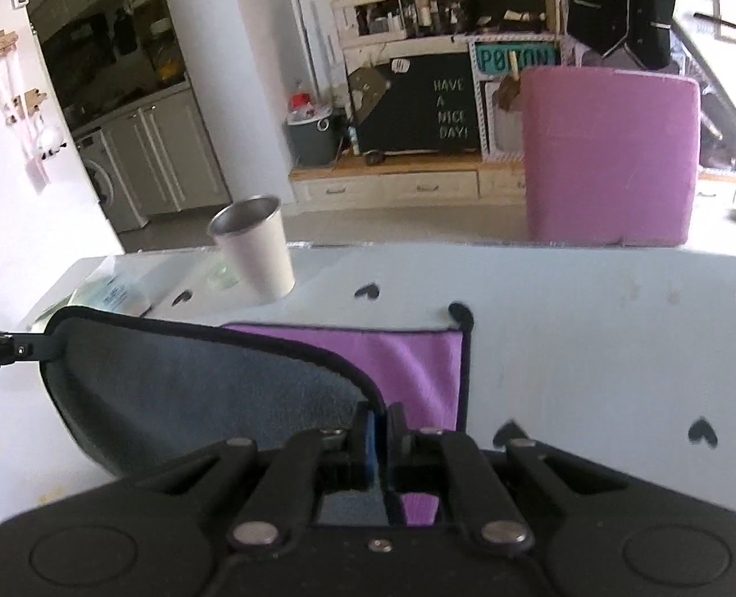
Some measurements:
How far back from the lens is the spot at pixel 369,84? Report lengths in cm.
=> 184.1
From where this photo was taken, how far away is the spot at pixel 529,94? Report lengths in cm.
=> 138.9
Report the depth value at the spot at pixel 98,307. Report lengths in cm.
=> 46.2
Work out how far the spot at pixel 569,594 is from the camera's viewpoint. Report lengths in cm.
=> 4.0
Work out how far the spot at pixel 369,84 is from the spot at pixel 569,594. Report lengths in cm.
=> 209.0
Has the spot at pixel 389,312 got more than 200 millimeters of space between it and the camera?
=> yep
